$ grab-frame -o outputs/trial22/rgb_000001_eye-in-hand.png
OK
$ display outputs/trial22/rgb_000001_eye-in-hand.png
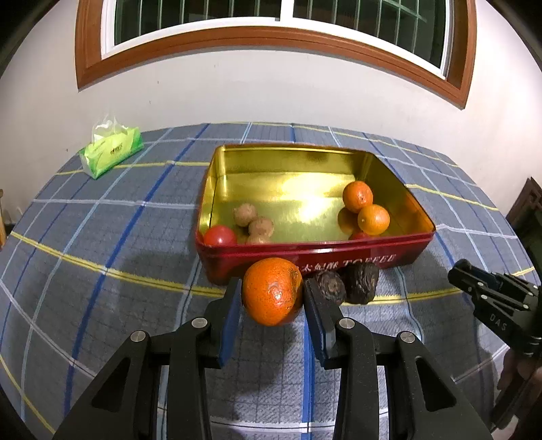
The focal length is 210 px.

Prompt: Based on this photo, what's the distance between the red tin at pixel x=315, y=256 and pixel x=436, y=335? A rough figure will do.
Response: 16 centimetres

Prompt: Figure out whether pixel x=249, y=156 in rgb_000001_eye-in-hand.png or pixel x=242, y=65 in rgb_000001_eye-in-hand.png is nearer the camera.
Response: pixel x=249, y=156 in rgb_000001_eye-in-hand.png

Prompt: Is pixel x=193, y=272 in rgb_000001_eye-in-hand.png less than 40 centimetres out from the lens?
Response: yes

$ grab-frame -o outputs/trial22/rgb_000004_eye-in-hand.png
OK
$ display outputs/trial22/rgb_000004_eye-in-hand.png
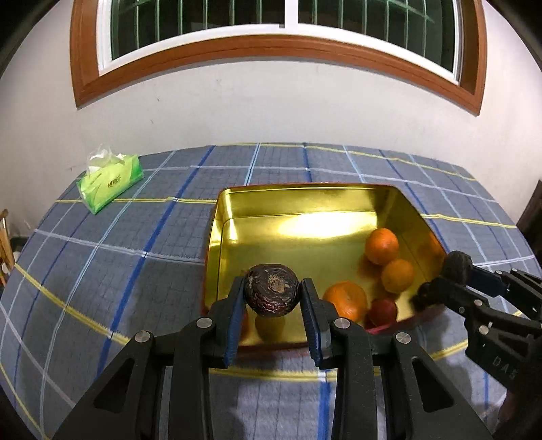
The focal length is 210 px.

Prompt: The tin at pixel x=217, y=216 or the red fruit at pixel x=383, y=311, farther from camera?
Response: the tin

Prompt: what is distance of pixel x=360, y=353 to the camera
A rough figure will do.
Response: 6 centimetres

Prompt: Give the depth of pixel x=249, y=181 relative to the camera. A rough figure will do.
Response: 34 centimetres

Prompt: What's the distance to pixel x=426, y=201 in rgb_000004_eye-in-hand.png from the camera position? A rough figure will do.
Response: 31 centimetres

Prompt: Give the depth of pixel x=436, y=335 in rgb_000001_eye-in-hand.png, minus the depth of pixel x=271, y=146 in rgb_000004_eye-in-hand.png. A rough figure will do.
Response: -31 centimetres

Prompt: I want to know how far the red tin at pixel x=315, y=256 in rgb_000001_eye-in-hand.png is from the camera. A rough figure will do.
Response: 15 centimetres

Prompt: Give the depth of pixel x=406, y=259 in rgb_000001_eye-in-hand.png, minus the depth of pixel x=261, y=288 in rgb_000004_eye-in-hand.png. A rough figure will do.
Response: 8 centimetres

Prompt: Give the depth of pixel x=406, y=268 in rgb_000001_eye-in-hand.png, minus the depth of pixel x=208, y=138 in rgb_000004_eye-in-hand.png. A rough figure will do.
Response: -37 centimetres

